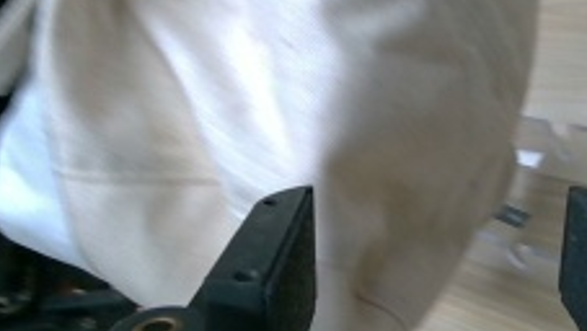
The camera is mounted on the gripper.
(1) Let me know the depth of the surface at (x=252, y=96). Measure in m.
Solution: ~0.161 m
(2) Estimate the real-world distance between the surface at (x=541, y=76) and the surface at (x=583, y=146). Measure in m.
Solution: ~0.090 m
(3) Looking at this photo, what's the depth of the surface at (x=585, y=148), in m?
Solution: ~0.275 m
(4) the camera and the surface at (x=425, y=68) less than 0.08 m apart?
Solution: nope
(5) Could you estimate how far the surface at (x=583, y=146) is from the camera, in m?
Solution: ~0.274 m
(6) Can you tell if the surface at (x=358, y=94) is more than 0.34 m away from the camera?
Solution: nope
